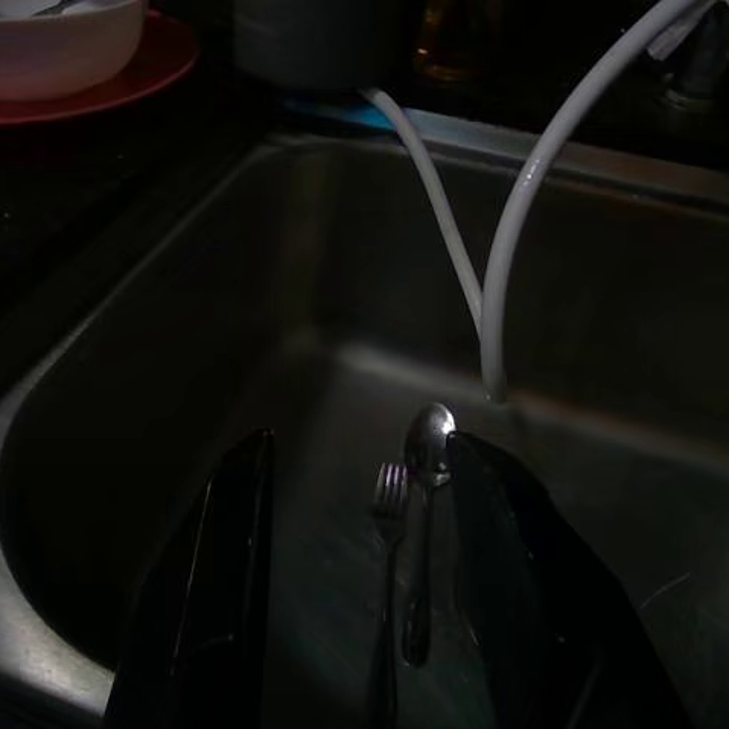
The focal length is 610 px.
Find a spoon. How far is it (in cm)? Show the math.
Position in the image: (425, 449)
Edge pixels: (408, 662), (432, 404)
Span in the image = sqrt((432 - 408)^2 + (662 - 404)^2) = 259 px
Real span: about 19.2 cm
Distance = focal length * real span / span in the image = 610 * 19.2 / 259 = 45.2 cm
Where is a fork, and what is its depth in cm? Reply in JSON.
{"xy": [391, 493], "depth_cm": 44.6}
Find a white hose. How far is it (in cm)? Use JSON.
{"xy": [550, 136], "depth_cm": 28.1}
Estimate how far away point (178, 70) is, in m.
0.351
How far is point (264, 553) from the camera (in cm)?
8.2
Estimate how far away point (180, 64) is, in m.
0.356
